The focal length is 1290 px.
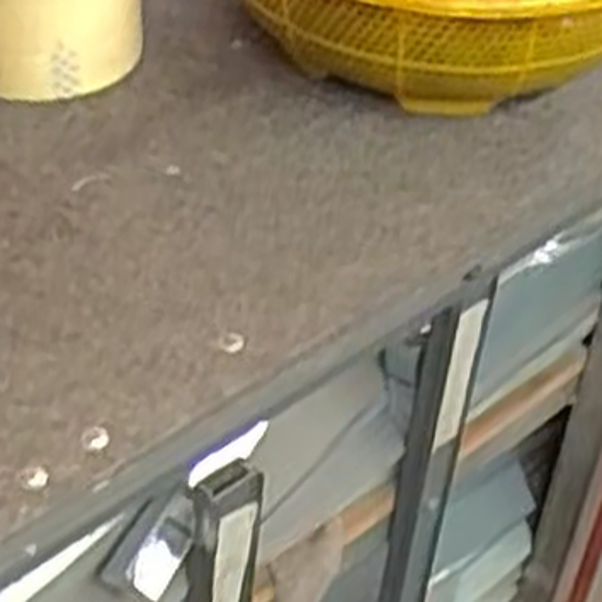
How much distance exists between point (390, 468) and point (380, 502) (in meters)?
0.03

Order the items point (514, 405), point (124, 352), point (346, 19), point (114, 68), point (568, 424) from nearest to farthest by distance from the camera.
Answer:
1. point (124, 352)
2. point (346, 19)
3. point (114, 68)
4. point (514, 405)
5. point (568, 424)

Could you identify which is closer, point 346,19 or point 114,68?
point 346,19

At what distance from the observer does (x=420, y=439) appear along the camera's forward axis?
0.69 metres

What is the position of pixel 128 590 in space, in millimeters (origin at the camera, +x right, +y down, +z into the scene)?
(-76, 129, 571)

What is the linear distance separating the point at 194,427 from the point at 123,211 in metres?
0.12

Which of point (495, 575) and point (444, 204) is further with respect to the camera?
point (495, 575)

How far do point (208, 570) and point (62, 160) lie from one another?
0.647 ft

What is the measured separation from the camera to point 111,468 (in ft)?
1.40

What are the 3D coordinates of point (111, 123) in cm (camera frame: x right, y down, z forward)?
(-8.2, -7.7, 57.3)

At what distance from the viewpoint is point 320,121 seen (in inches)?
22.57

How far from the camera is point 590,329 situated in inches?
31.27

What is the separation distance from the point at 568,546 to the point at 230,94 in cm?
48.5

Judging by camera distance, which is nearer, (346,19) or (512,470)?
(346,19)

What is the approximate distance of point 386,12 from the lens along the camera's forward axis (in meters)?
0.52

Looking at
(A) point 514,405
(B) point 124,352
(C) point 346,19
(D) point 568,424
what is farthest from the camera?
(D) point 568,424

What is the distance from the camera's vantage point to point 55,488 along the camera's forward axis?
421mm

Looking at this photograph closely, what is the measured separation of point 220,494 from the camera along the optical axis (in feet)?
1.86

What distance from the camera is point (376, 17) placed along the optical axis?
521mm

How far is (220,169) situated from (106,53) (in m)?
0.09

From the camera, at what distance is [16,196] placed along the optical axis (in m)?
0.53

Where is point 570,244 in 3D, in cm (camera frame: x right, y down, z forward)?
(15.0, -3.2, 71.3)

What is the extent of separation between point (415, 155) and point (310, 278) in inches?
3.50
